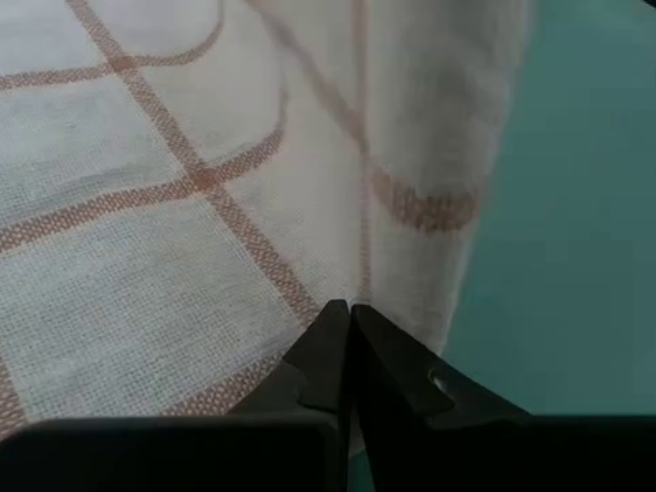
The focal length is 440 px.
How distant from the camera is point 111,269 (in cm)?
11.8

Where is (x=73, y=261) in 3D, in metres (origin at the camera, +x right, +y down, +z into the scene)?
(-0.069, 0.004, 0.116)

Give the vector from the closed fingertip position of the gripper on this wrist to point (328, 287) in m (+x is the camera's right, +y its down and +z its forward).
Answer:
(-0.005, -0.008, 0.016)

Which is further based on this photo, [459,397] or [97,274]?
[97,274]

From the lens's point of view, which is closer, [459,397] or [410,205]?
[459,397]

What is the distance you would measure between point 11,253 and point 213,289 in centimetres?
5.4

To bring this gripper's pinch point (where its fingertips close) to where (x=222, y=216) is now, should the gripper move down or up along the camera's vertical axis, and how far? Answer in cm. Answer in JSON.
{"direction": "up", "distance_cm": 2.9}

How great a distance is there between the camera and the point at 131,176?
0.442 ft

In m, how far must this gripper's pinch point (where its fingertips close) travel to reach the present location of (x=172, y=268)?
0.053

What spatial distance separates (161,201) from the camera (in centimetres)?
13.3

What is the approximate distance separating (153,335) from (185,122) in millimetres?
75

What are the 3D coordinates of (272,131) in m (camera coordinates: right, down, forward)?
(-0.019, -0.039, 0.152)

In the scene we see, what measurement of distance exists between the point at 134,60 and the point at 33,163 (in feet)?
0.177

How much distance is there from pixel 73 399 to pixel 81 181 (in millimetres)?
65

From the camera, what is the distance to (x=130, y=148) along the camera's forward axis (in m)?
0.139

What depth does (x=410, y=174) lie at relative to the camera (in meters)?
0.134

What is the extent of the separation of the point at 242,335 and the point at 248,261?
0.023m

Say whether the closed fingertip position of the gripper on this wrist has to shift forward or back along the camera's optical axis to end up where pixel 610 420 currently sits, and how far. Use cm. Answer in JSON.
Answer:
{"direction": "back", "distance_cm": 7.3}

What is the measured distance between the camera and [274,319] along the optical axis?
0.390 ft

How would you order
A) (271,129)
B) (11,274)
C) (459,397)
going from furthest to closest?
(271,129)
(11,274)
(459,397)

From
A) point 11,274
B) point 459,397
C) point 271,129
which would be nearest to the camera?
point 459,397

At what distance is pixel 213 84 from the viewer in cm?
15.8

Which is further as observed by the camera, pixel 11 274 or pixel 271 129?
pixel 271 129

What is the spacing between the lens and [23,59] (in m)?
0.146

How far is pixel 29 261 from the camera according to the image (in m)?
0.113

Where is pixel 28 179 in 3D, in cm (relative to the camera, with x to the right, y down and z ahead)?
(-8.8, -1.9, 12.5)

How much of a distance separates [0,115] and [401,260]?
132 mm
